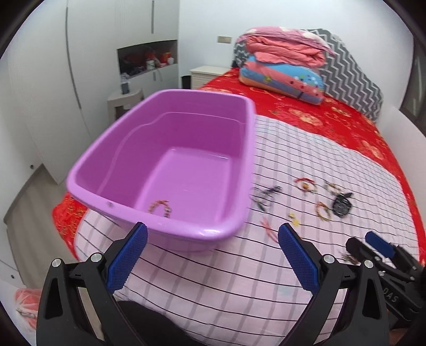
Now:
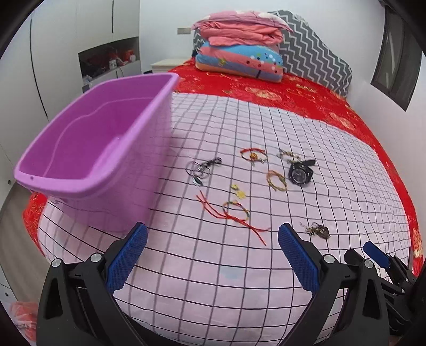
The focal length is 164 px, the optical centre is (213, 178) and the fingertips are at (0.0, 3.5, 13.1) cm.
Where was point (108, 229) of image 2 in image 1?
[172, 248]
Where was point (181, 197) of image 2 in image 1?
[248, 222]
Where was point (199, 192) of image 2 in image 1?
[263, 218]
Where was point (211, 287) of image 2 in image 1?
[269, 302]
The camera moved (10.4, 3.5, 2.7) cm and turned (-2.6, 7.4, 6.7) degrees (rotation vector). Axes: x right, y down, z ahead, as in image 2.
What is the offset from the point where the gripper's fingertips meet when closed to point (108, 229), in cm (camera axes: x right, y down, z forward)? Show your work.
In image 1: (172, 248)
Lens distortion: too large to triangulate
Depth ≈ 24.9 cm
Right of the camera ≈ -19.6 cm
Down from the camera ≈ 9.7 cm
Offset = (right, down, depth) − fingertips = (-19.6, 9.7, 24.9) − (0.0, 3.5, 13.1) = (-19.6, 6.2, 11.8) cm
If I closed now, would that point be between the fingertips? no
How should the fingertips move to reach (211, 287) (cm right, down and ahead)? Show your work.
In image 1: (269, 302)
Lens distortion: too large to triangulate
Depth ≈ 22.4 cm
Right of the camera ≈ -0.3 cm
Down from the camera ≈ 17.8 cm
Offset = (right, down, depth) − fingertips = (-0.3, 17.8, 22.4) − (0.0, 3.5, 13.1) = (-0.3, 14.3, 9.3) cm
If I closed now, would that point be between the fingertips? no
